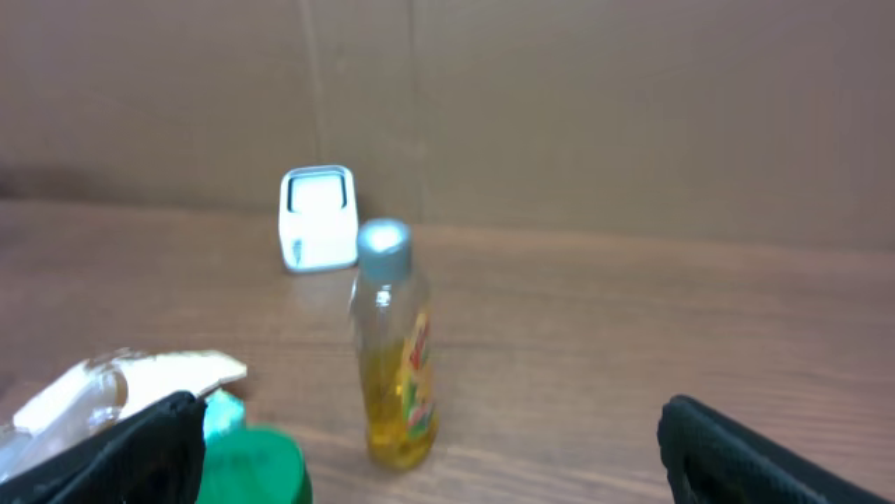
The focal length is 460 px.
### Sideways adjustment for the bottle at pixel [389, 296]?
Taken left-right from the claw, the bottle at pixel [389, 296] is located 3.1cm to the left.

### For alignment with the green-lidded jar at pixel [253, 471], what lateral step should the arm take?
Centering the tool tip on the green-lidded jar at pixel [253, 471] calls for a sideways translation of 8.9cm to the left.

### As viewed from the wrist camera, by how much is the green-lidded jar at pixel [253, 471] above or below the gripper's line?
In the eye-in-hand camera, the up/down gap between the gripper's aim and the green-lidded jar at pixel [253, 471] is 11.0cm down.

### What's the forward offset of the bottle at pixel [389, 296] from the fingertips along the tool axis?
The forward distance from the fingertips along the tool axis to the bottle at pixel [389, 296] is 14.6cm.

